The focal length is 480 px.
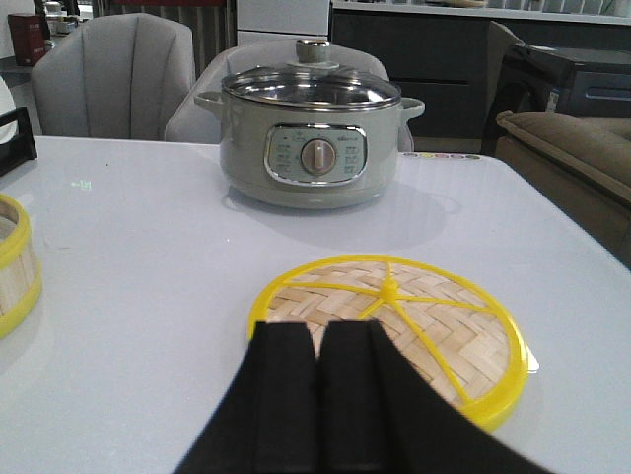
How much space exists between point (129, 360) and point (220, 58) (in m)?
0.779

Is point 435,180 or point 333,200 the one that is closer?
point 333,200

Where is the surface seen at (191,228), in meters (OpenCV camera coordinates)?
(-0.142, 0.004, 0.572)

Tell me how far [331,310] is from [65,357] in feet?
0.668

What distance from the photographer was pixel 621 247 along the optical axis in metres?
1.111

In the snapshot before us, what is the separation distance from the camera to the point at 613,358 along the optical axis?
40.3 centimetres

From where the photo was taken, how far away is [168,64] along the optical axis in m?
1.391

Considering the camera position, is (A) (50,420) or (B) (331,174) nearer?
(A) (50,420)

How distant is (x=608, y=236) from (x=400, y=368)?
4.132 feet

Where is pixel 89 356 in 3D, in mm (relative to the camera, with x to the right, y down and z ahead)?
(-169, 99, 370)

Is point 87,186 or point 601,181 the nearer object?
point 87,186

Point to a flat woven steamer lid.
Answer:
(393,332)

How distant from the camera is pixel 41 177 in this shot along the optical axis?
0.688m

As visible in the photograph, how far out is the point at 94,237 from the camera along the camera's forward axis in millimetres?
539

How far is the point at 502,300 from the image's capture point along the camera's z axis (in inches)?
18.58

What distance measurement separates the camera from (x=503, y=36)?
7.633ft

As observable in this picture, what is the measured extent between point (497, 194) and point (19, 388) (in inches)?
25.16

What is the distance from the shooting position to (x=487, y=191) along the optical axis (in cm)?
74.0
